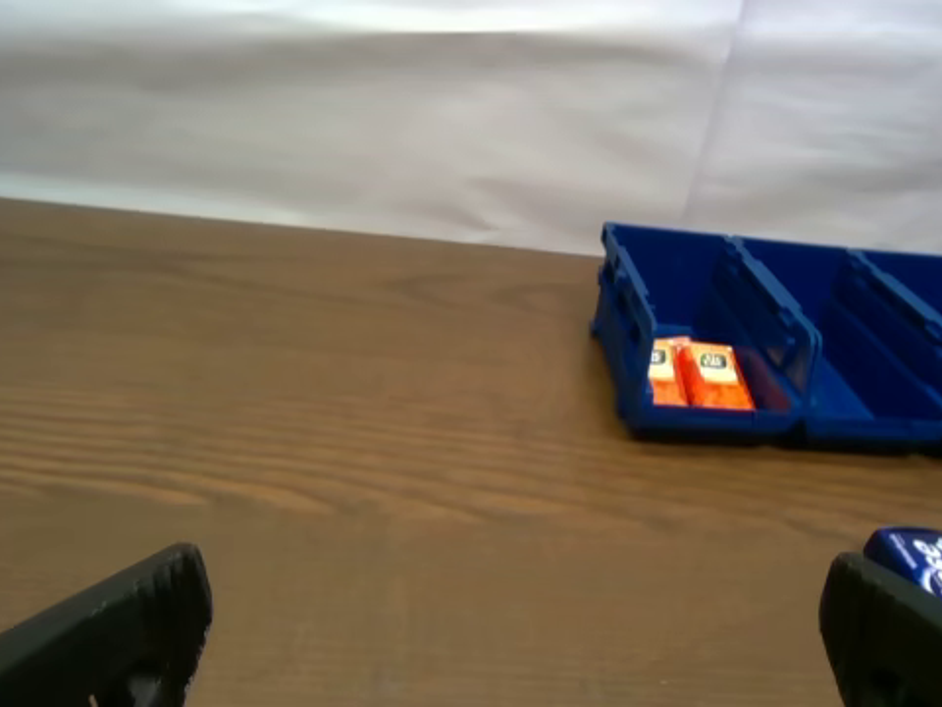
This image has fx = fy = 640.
- i need the depth for the blue plastic three-compartment tray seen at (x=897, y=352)
[cm] Round it. Answer in a sentence.
- It's about 42 cm away.
- How big is the sideways gap from the hand to the blue plastic three-compartment tray, and which way in cm? Round it. Answer in a sentence.
- That's 24 cm to the right.
